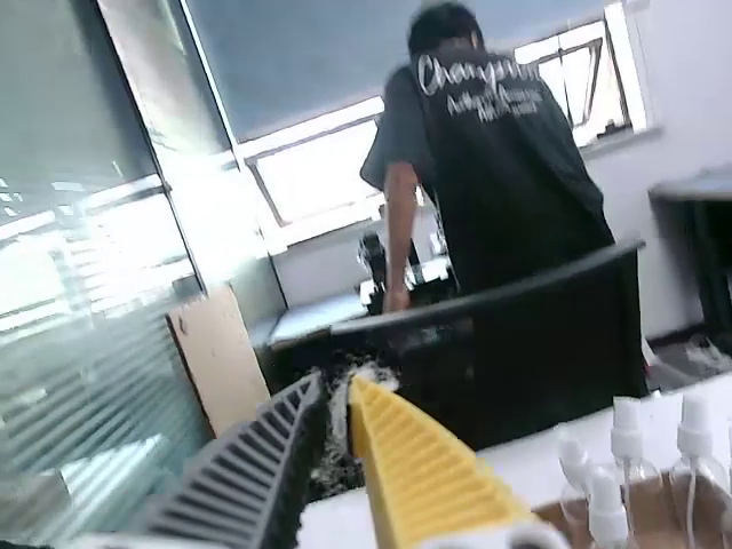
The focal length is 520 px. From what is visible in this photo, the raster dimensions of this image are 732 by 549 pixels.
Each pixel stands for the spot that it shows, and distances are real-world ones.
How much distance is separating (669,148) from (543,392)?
6.435ft

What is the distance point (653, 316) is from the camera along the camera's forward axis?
236.5 centimetres

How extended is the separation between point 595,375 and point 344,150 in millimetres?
1767

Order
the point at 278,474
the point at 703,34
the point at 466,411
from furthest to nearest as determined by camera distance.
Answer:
the point at 703,34
the point at 466,411
the point at 278,474

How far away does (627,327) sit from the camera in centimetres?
77.3

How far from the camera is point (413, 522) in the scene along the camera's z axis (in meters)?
0.081

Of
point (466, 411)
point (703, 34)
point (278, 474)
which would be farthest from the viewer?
point (703, 34)

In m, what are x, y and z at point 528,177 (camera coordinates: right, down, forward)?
(0.325, -0.177, 0.991)

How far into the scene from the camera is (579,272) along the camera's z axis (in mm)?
747

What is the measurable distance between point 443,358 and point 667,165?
202.8 centimetres

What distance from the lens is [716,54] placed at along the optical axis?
2173mm

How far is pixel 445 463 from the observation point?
0.306ft

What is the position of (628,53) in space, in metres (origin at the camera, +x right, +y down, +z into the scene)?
(1.155, -0.932, 2.220)

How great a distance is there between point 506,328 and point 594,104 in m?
1.933

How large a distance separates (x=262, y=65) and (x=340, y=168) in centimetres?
55.2

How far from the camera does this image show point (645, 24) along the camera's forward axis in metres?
2.171

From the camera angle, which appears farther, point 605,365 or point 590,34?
point 590,34

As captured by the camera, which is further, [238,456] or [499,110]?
[499,110]

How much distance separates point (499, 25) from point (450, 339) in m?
1.937

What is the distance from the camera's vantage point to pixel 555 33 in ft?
7.314

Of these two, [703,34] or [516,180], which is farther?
[703,34]

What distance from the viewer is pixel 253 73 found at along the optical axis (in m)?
2.267

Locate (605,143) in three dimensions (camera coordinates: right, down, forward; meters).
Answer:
(1.083, -0.558, 2.280)
